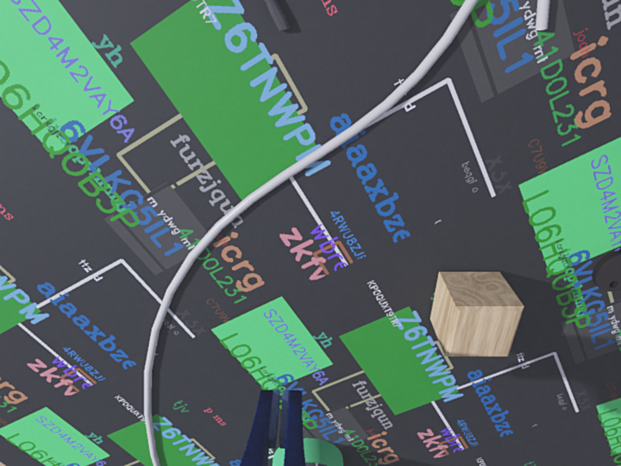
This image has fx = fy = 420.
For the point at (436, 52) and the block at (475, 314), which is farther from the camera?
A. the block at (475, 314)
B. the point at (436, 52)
A
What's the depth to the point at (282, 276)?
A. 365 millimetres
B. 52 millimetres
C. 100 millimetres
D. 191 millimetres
D
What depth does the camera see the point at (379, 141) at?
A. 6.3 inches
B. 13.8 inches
A
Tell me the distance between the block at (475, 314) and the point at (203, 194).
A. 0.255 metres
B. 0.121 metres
B
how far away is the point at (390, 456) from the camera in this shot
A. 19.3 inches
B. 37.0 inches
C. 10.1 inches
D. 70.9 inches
C
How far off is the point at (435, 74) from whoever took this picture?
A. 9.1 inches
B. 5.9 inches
B
